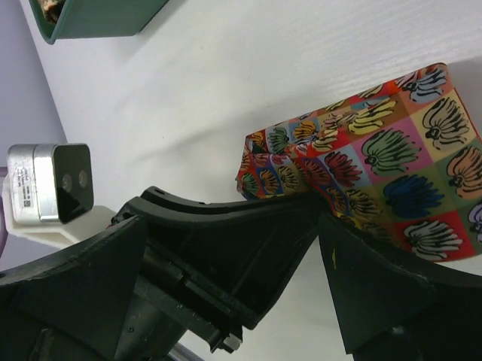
**How far forward must the end effector still travel before its fingertips draw even with the green tray @ x=84, y=18 (cm)? Use a full sentence.**
The forward distance from the fingertips along the gripper's pointing direction to the green tray @ x=84, y=18 is 17.1 centimeters.

**Where's the green tray @ x=84, y=18 relative to the claw, left or right? Use a full sentence.**
To line up with the green tray @ x=84, y=18, the gripper must shift left.

